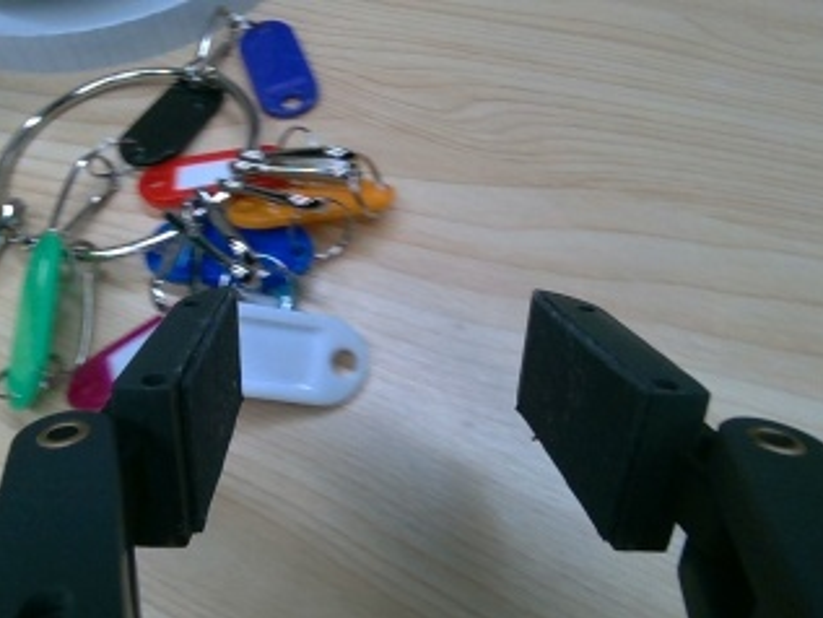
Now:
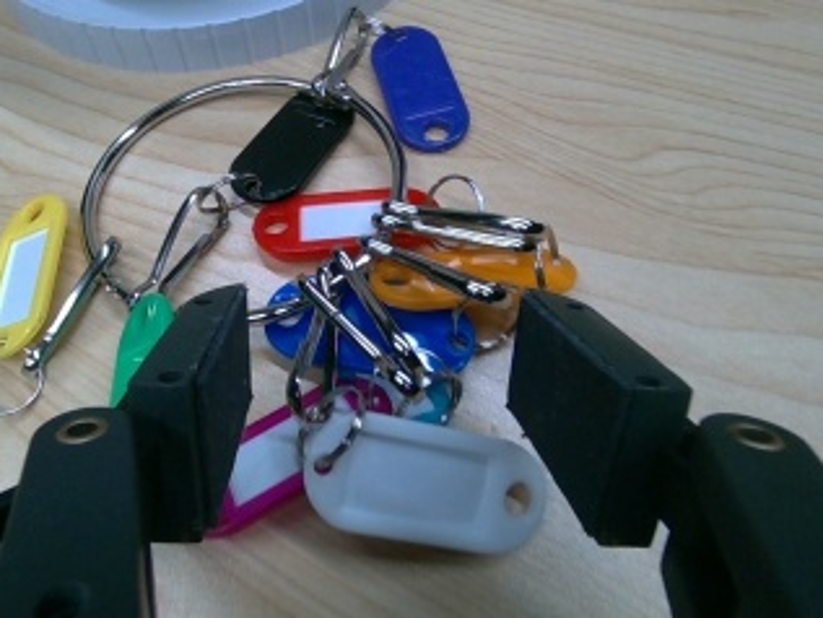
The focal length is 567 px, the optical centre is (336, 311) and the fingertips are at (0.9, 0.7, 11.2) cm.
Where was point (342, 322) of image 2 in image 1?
[202, 243]
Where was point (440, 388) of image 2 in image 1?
[284, 288]
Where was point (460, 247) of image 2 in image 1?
[298, 180]
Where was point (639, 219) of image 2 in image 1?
[454, 154]
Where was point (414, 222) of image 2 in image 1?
[261, 164]
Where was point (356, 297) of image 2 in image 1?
[215, 225]
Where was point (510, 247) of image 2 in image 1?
[335, 175]
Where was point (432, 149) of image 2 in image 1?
[287, 115]
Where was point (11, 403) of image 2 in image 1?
out of view
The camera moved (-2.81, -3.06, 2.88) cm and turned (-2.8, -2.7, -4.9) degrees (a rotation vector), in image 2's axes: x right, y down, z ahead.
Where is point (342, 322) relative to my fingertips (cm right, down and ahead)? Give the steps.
Match in image 1: (202, 243)
Lens distortion: small
Corrected for the turn = (202, 243) rotated by (2.8, 2.7, 4.9) degrees = (236, 205)
Disparity in y = 205 - 322 = -117 px
Pixels from centre = 205 - 311 = -106 px
Depth = (focal length * move down - pixels from centre * move ahead) / disparity = (567 * (-3.06) - (-106) * 2.88) / (-117) = (-1735.02 - (-305.28)) / (-117) = -1429.74 / (-117) = 12.2 cm
Right of the camera = (x - centre x) * depth / focal length = (342 - 336) * 12.2 / 567 = 0.1 cm
Down from the camera = (y - centre y) * depth / focal length = (322 - 311) * 12.2 / 567 = 0.2 cm
From the fingertips = (right, down, depth) - fingertips = (0.1, 0.2, 12.2) - (0.9, 0.7, 11.2) = (-0.8, -0.5, 1.0) cm
Between the fingers? maybe
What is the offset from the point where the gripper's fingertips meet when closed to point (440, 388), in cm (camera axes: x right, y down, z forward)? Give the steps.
Match in image 1: (284, 288)
Lens distortion: small
Corrected for the turn = (284, 288) rotated by (2.8, 2.7, 4.9) degrees = (314, 257)
Disparity in y = 257 - 388 = -131 px
Pixels from centre = 257 - 311 = -54 px
Depth = (focal length * move down - pixels from centre * move ahead) / disparity = (567 * (-3.06) - (-54) * 2.88) / (-131) = (-1735.02 - (-155.52)) / (-131) = -1579.5 / (-131) = 12.1 cm
Right of the camera = (x - centre x) * depth / focal length = (440 - 336) * 12.1 / 567 = 2.2 cm
Down from the camera = (y - centre y) * depth / focal length = (388 - 311) * 12.1 / 567 = 1.6 cm
From the fingertips = (right, down, depth) - fingertips = (2.2, 1.6, 12.1) - (0.9, 0.7, 11.2) = (1.3, 0.9, 0.9) cm
Between the fingers? maybe
